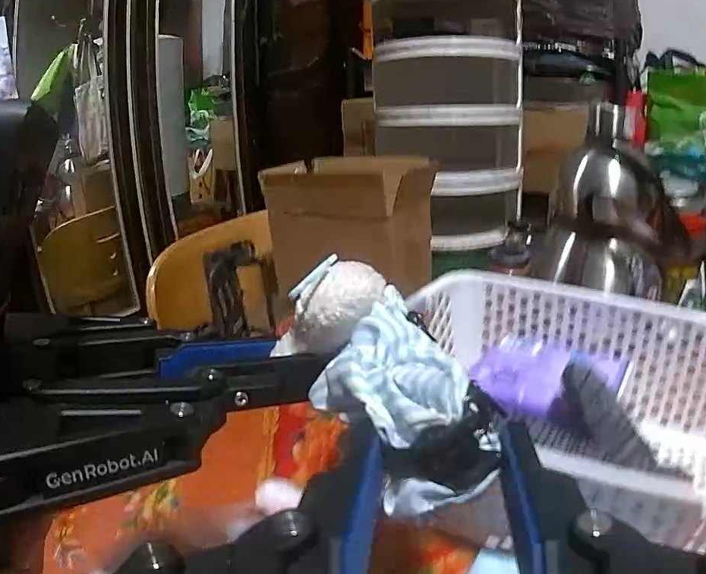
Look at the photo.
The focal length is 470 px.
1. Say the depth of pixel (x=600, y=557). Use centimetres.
6.3 cm
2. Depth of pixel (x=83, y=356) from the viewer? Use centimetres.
15.2 cm
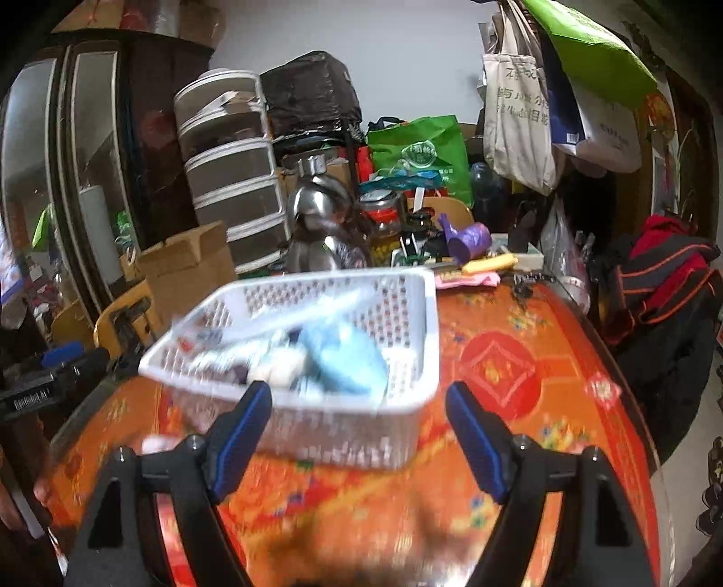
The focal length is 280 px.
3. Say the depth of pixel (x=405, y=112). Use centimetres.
108.6 cm
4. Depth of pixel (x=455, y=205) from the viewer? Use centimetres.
90.1 cm
